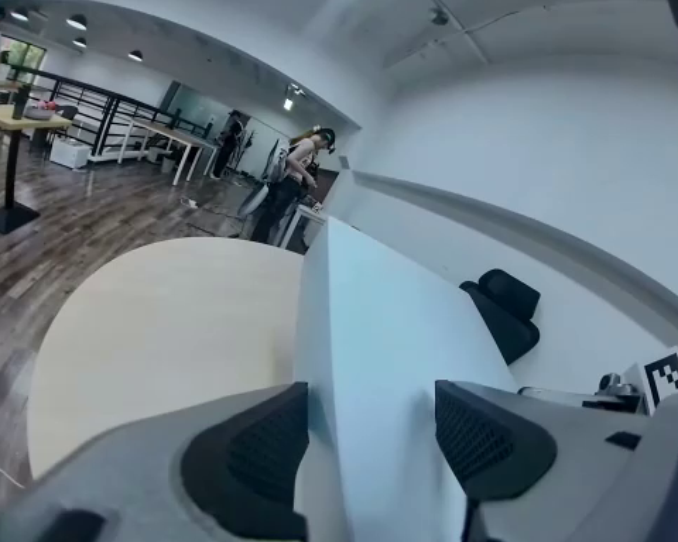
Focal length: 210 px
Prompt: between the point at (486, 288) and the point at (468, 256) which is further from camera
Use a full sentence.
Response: Seen from the camera, of the point at (486, 288) and the point at (468, 256) the further one is the point at (468, 256).

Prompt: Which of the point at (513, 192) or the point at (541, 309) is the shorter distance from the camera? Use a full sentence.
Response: Looking at the point at (513, 192) and the point at (541, 309), what sits nearer the lens is the point at (541, 309).

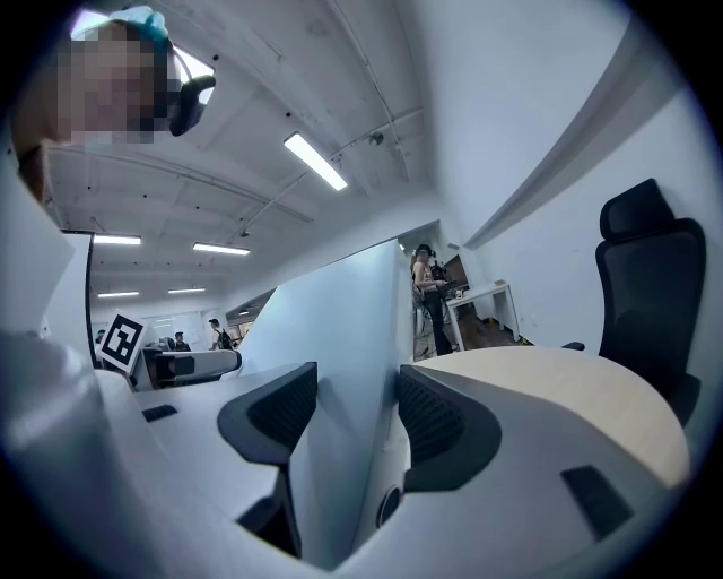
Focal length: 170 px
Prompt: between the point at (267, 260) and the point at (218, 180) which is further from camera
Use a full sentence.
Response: Seen from the camera, of the point at (267, 260) and the point at (218, 180) the further one is the point at (267, 260).

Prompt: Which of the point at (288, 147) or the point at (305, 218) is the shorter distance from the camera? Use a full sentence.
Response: Looking at the point at (288, 147) and the point at (305, 218), what sits nearer the lens is the point at (288, 147).

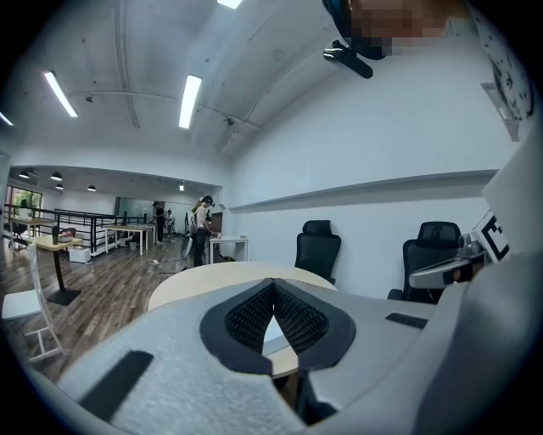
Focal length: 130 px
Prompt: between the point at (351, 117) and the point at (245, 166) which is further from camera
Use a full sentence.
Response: Seen from the camera, of the point at (351, 117) and the point at (245, 166) the further one is the point at (245, 166).

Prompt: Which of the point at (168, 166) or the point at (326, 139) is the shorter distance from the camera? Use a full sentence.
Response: Looking at the point at (168, 166) and the point at (326, 139), what sits nearer the lens is the point at (326, 139).

